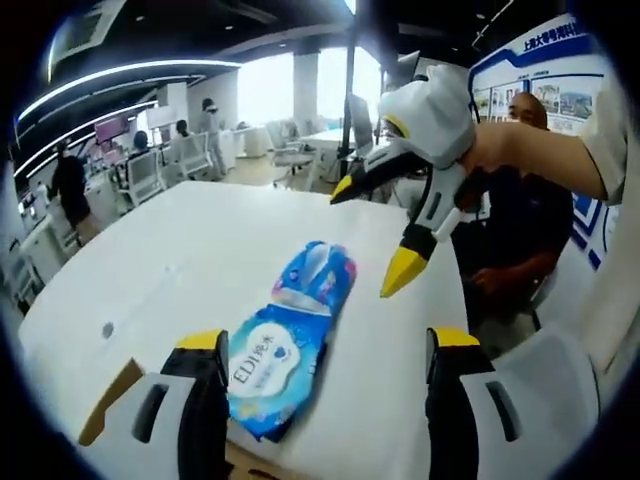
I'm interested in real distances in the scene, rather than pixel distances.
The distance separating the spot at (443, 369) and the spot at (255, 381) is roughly 19.8 centimeters.
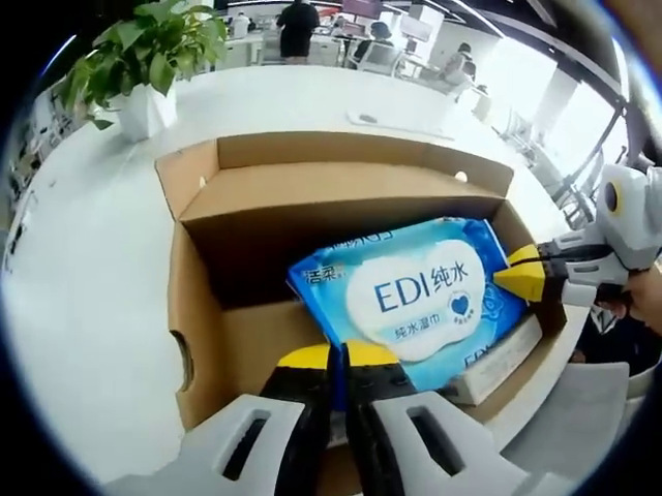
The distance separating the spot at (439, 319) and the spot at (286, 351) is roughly 11.5 centimeters.
